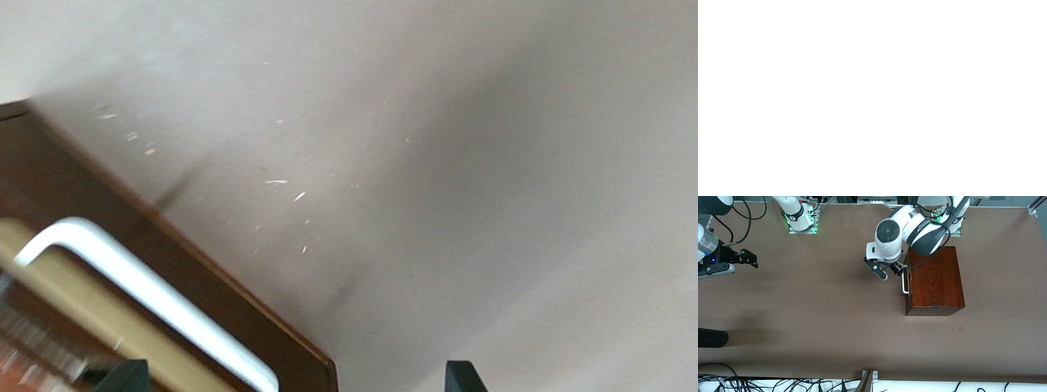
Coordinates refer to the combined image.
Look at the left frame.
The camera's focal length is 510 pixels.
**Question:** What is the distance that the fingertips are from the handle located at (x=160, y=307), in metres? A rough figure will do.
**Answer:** Looks like 0.13 metres.

